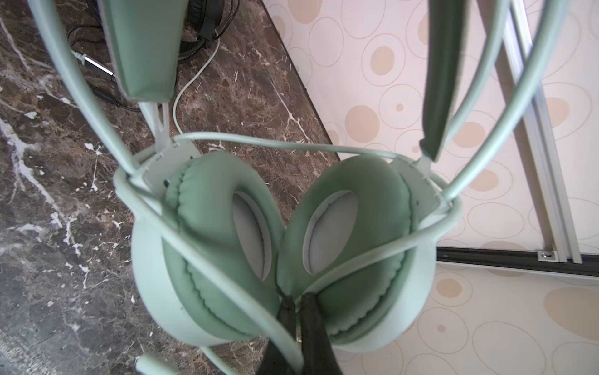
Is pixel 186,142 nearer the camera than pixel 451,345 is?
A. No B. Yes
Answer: B
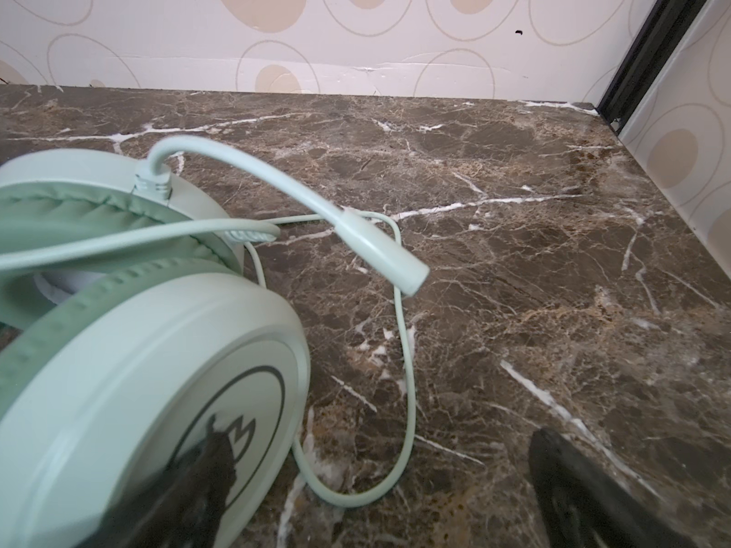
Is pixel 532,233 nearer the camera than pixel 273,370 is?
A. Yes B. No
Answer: B
